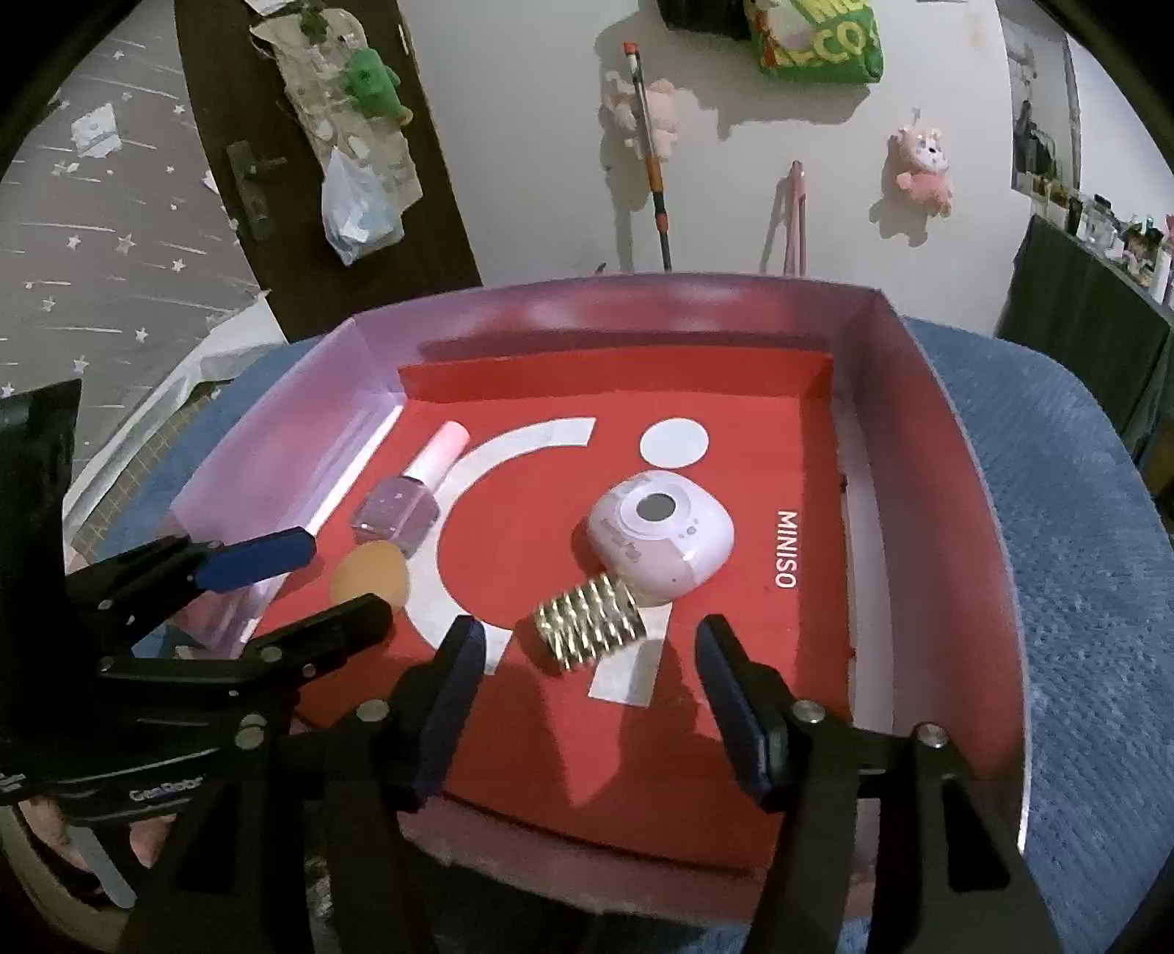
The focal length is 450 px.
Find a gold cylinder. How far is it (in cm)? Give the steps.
Location: (591, 620)
Endpoints: (545, 644), (634, 600)
Size in the image = √((634 - 545)² + (644 - 600)²) = 99 px
Actual size ≈ 3.1 cm
Distance = focal length × actual size / size in the image = 450 × 3.1 / 99 = 14.1 cm
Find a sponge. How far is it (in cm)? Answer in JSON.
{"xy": [370, 577], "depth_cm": 16.9}
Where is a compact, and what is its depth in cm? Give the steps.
Location: (660, 535)
Endpoints: (607, 570), (712, 497)
Size in the image = √((712 - 607)² + (570 - 497)²) = 128 px
Actual size ≈ 4.5 cm
Distance = focal length × actual size / size in the image = 450 × 4.5 / 128 = 15.8 cm
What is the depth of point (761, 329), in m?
0.19
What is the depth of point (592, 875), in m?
0.10
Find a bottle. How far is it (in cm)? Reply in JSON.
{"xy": [404, 498], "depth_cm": 19.4}
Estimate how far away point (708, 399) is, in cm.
21.8
